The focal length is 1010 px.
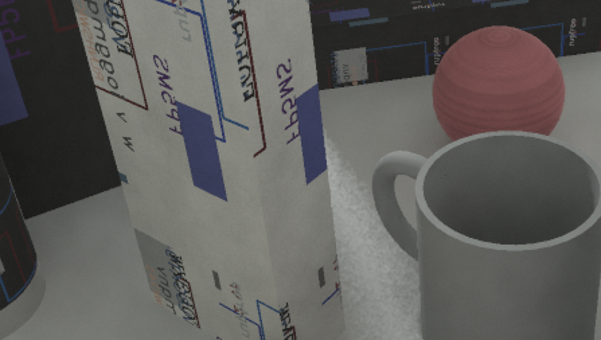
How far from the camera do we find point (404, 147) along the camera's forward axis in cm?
53.3

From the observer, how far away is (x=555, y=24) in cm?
57.3

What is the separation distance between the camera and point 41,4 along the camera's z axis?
461 mm

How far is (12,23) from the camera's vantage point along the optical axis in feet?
1.510

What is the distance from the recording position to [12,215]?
1.442 feet

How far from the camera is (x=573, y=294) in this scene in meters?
0.367

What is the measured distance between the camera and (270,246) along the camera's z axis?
0.368m
